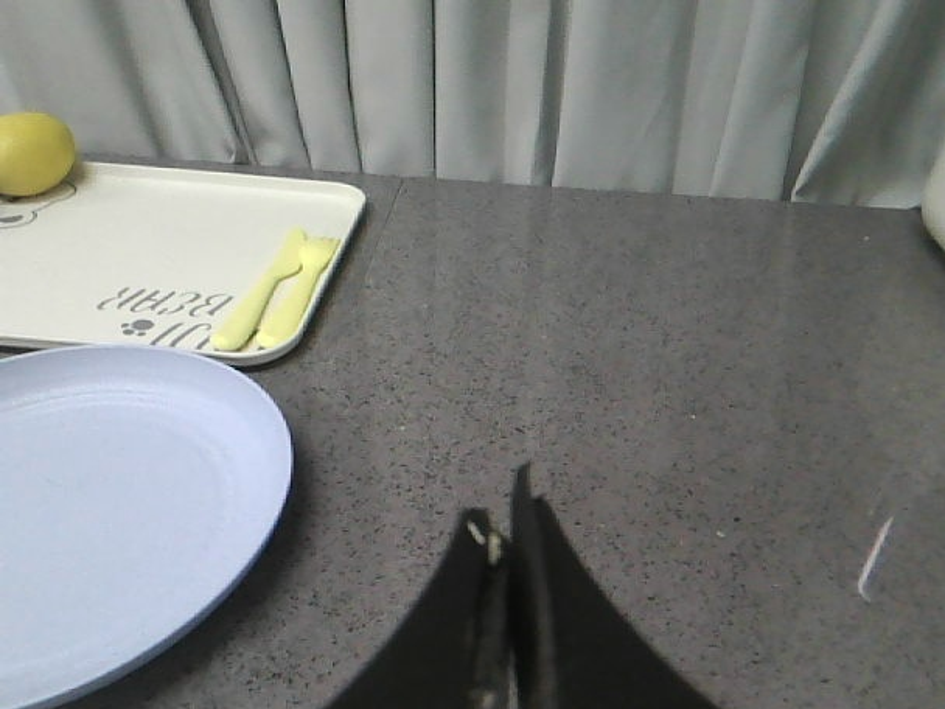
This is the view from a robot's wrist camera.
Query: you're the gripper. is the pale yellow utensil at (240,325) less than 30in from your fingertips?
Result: Yes
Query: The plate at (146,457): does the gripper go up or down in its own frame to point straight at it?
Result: Down
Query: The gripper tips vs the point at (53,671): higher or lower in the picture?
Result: Higher
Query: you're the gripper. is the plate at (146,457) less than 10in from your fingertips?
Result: No
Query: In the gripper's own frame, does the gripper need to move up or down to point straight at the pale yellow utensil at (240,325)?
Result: Down
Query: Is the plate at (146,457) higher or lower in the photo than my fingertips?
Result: Higher
